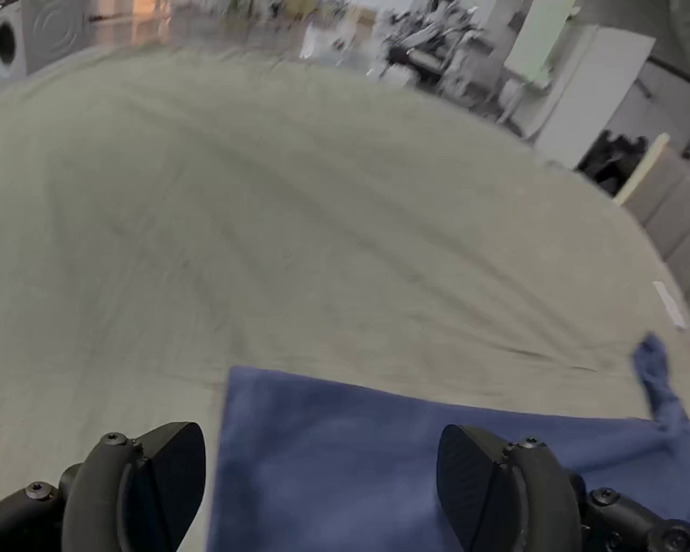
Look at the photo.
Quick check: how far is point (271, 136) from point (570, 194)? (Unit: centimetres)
about 62.3 cm
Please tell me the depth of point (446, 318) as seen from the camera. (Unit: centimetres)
about 20.0 cm
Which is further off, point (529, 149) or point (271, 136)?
point (529, 149)
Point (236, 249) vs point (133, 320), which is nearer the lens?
point (133, 320)
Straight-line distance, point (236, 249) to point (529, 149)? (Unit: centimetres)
about 75.2 cm
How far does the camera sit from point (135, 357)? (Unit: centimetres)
about 12.2 cm
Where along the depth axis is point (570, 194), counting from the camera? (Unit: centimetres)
about 54.0 cm
